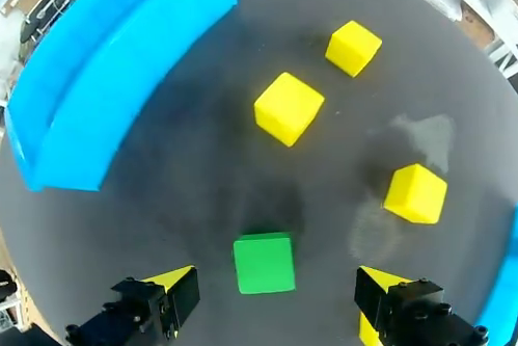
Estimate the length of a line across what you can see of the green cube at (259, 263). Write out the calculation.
Physical size ≈ 3.0 cm
Edge pixels: (235, 266), (294, 260)
Size in pixels = √((294 − 235)² + (266 − 260)²) = 59 px
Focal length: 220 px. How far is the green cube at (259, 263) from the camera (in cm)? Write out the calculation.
Distance = focal length × physical size / size in pixels = 220 × 3.0 / 59 = 11.2 cm
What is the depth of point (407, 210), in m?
0.121
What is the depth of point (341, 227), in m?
0.140
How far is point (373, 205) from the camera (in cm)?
14.2
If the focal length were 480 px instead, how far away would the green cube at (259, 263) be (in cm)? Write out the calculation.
Distance = focal length × physical size / size in pixels = 480 × 3.0 / 59 = 24.4 cm
